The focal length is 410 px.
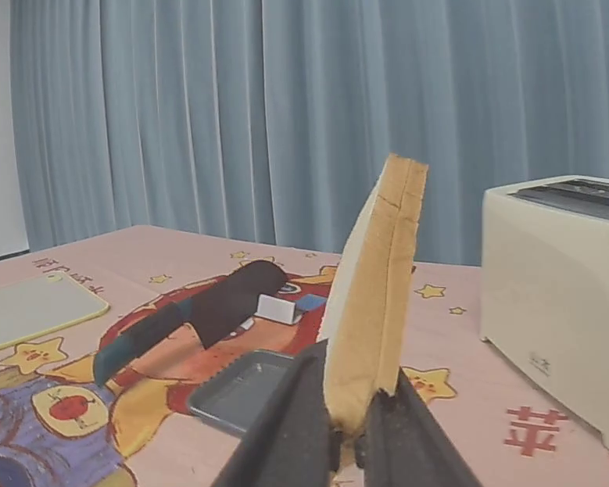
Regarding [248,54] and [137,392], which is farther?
[248,54]

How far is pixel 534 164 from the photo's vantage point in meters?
0.904

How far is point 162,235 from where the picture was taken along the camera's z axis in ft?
3.135

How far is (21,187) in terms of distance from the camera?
3.263 meters

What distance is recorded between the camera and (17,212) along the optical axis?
3.302 metres

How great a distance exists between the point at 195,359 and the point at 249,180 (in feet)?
3.594

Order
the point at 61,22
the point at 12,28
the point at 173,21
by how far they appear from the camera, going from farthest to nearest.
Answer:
the point at 12,28
the point at 61,22
the point at 173,21

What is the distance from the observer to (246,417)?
33.5cm

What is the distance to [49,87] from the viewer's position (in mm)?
2477

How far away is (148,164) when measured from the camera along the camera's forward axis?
1.880 meters

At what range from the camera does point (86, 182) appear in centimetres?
236.6

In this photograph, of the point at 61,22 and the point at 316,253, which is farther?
the point at 61,22

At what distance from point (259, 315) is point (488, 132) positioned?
0.776 m

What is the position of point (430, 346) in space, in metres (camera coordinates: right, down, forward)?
(0.126, 0.110, 0.411)

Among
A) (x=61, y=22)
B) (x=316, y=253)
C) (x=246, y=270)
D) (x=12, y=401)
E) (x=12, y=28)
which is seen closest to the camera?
(x=12, y=401)

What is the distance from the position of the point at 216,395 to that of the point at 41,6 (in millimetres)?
3280

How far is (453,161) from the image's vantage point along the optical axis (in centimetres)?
102.3

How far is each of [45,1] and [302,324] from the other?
3.143 m

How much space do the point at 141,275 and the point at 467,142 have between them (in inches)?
32.57

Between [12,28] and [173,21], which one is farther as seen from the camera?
[12,28]

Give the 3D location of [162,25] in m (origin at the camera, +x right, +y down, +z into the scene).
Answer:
(-0.652, -0.922, 1.573)

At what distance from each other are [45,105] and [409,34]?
271.7 cm

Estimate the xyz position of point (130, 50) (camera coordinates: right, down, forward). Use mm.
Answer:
(-880, -899, 1768)
